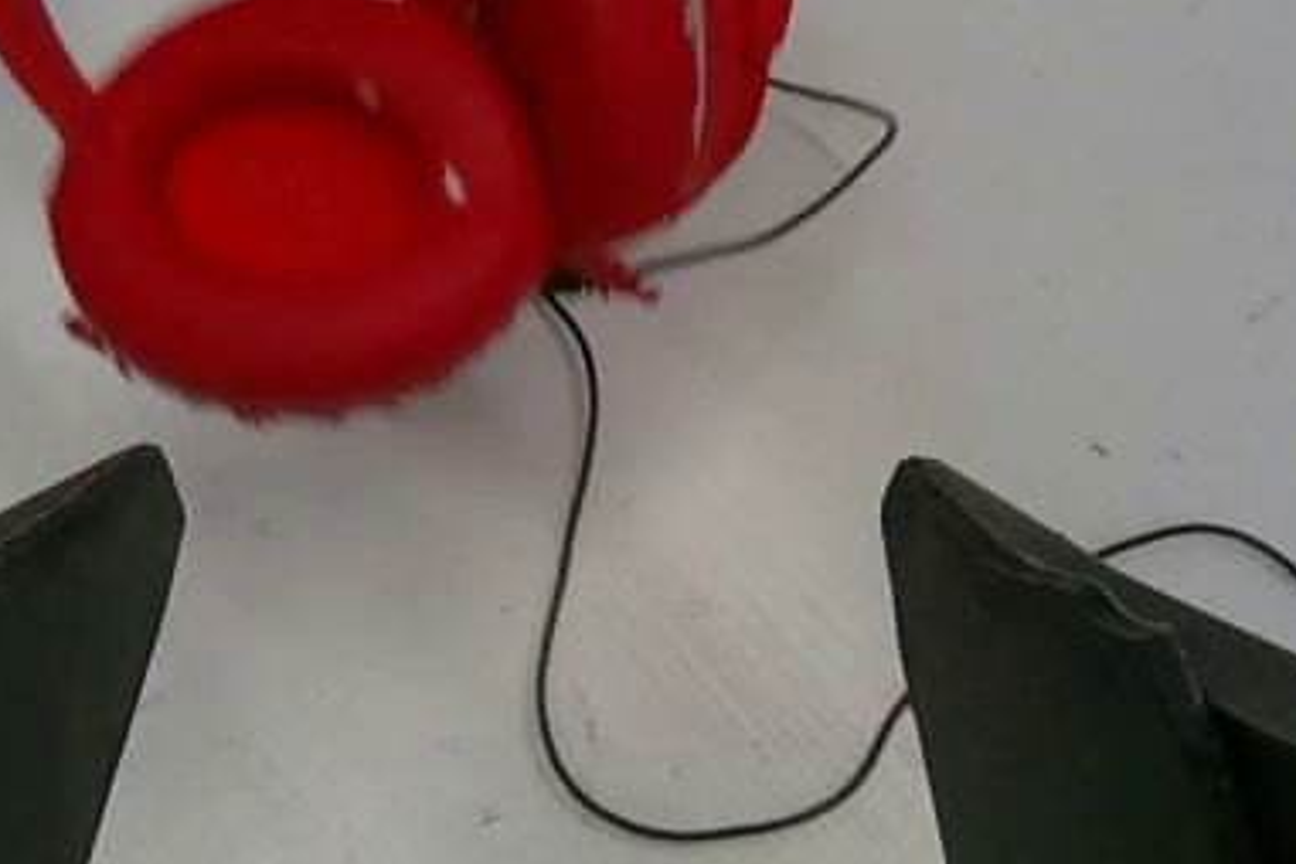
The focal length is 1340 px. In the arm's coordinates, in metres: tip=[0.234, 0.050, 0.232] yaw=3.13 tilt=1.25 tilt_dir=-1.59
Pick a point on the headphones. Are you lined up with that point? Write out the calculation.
Headphones: at (386, 120)
Going straight down, the gripper lands at: (547, 696)
Offset right in the image ≈ -0.029 m
Offset up in the image ≈ 0.082 m
Image right, in the arm's axes = (cos(yaw), sin(yaw)) = (cos(3.13), sin(3.13)) = (-1.000, 0.012)
Image up, in the arm's axes = (-sin(yaw), cos(yaw)) = (-0.012, -1.000)
Move = offset right × image right + offset up × image up = -0.029 × (-1.000, 0.012) + 0.082 × (-0.012, -1.000) = (0.028, -0.082) m
Goal = tip + move = (0.234, 0.050) + (0.028, -0.082) = (0.262, -0.032) m
Distance to move = √(0.028² + (-0.082)²) = 0.087 m
Lined up (within 0.02 m)? 0.087 ≥ 0.02, so no
